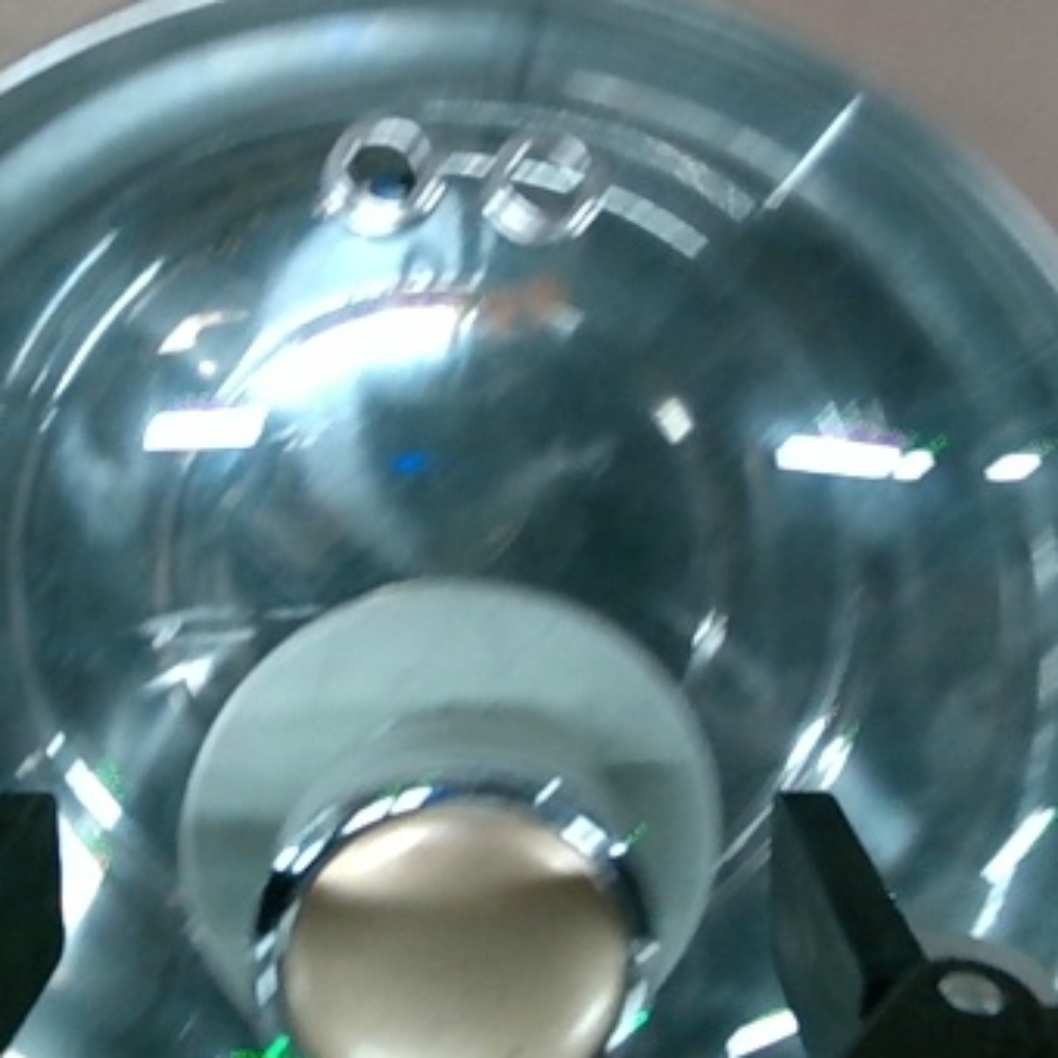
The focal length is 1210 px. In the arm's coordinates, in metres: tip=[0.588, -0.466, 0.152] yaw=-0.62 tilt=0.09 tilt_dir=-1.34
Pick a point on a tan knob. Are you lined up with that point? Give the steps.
Tan knob: pixel (440, 972)
Where the gripper would land: (419, 817)
Offset right in the picture ~ 0.002 m
Offset up in the picture ~ -0.001 m
Picture right, in the arm's axes = (cos(yaw), sin(yaw)) = (cos(-0.62), sin(-0.62)) = (0.814, -0.581)
Picture up, in the arm's axes = (-sin(yaw), cos(yaw)) = (0.581, 0.814)
Move = offset right * picture right + offset up * picture up = 0.002 * (0.814, -0.581) + (-0.001) * (0.581, 0.814) = (0.001, -0.002) m
New position = tip + move = (0.588, -0.466) + (0.001, -0.002) = (0.589, -0.468) m
Length of the move = sqrt(0.001**2 + (-0.002)**2) = 0.002 m
Lined up (within 0.02 m)? 0.002 < 0.02, so yes
